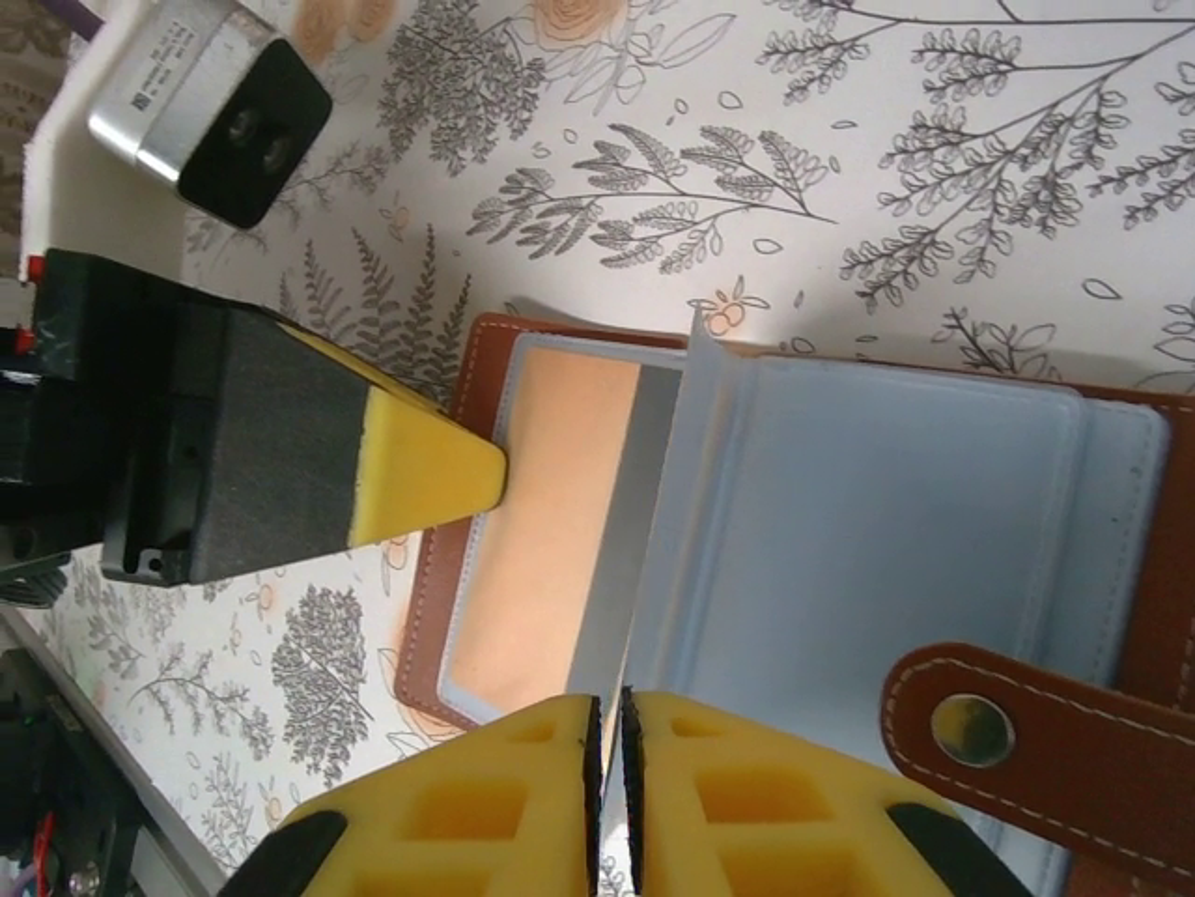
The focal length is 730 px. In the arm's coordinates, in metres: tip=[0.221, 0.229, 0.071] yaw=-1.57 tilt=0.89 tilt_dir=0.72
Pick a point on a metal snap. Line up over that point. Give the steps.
Metal snap: pixel (986, 726)
Where the gripper would land: (784, 682)
Offset right in the image: about 0.036 m
Offset up in the image: about -0.002 m
Image right, in the arm's axes = (cos(yaw), sin(yaw)) = (cos(-1.57), sin(-1.57)) = (0.001, -1.000)
Image up, in the arm's axes = (-sin(yaw), cos(yaw)) = (1.000, 0.001)
Move = offset right * image right + offset up * image up = 0.036 * (0.001, -1.000) + (-0.002) * (1.000, 0.001) = (-0.002, -0.036) m
New position = tip + move = (0.221, 0.229) + (-0.002, -0.036) = (0.219, 0.193) m
Length of the move = sqrt((-0.002)^2 + (-0.036)^2) = 0.036 m
Lined up before the move (within 0.02 m)? 0.036 >= 0.02, so no
